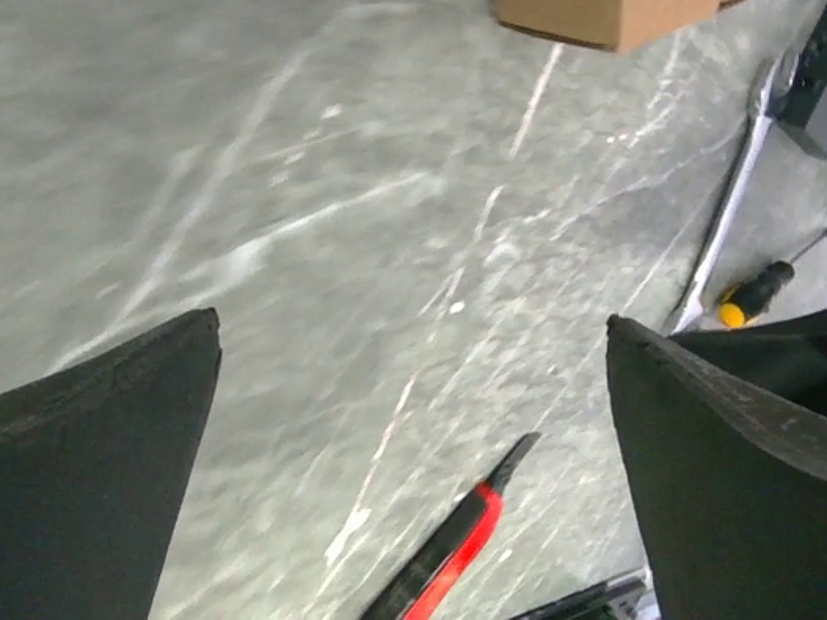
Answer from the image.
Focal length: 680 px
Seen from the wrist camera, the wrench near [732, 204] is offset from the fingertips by 209 mm right.
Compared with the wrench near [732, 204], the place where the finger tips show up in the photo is lower.
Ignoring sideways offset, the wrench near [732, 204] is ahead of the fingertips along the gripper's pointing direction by 243 mm.
